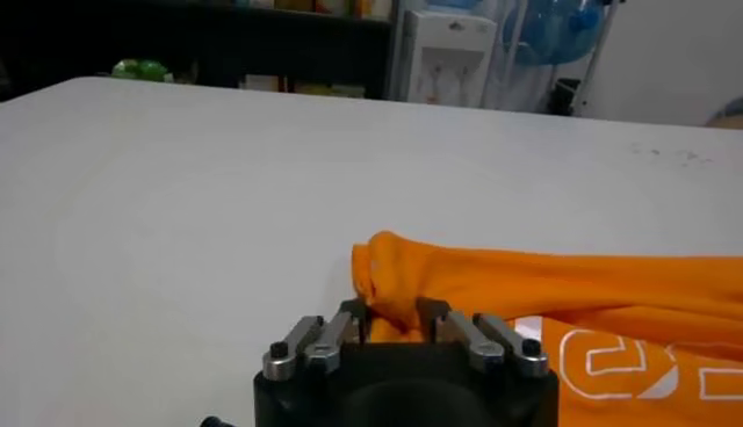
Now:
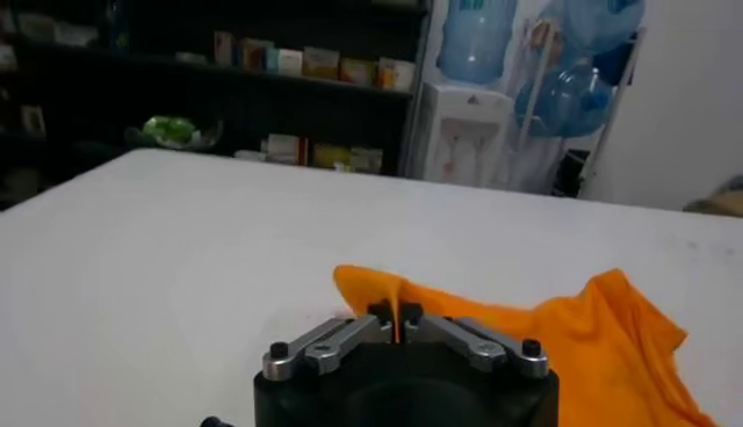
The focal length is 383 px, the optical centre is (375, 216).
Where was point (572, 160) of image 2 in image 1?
[563, 90]
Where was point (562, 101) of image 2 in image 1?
[550, 24]
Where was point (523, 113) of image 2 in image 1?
[509, 39]
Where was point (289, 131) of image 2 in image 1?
[266, 71]
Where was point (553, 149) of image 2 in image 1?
[542, 79]
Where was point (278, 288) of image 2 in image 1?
[204, 193]
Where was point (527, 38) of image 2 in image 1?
out of view
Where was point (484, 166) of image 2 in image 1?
[469, 99]
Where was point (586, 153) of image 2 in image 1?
[577, 82]
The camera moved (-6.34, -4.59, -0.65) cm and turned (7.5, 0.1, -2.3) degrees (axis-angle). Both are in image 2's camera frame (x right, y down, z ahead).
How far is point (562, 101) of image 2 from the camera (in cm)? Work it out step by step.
Match in image 1: (550, 24)
Lens distortion: small
Without the rotation = (550, 24) rotated by (-7.5, -0.1, 2.3) degrees = (546, 90)
Parallax in x = 546 − 562 = -16 px
Pixels from centre = 546 − 375 = 171 px
Depth = (focal length × move right − pixels from centre × move ahead) ÷ parallax = (383 × (-6.34) − 171 × (-0.65)) ÷ (-16) = (-2428.22 − (-111.15)) ÷ (-16) = -2317.07 ÷ (-16) = 144.8 cm
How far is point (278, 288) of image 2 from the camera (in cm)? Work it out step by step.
Match in image 1: (204, 193)
Lens distortion: small
Without the rotation = (204, 193) rotated by (-7.5, -0.1, 2.3) degrees = (203, 236)
Parallax in x = 203 − 278 = -75 px
Pixels from centre = 203 − 375 = -172 px
Depth = (focal length × move right − pixels from centre × move ahead) ÷ parallax = (383 × (-6.34) − (-172) × (-0.65)) ÷ (-75) = (-2428.22 − 111.8) ÷ (-75) = -2540.02 ÷ (-75) = 33.9 cm
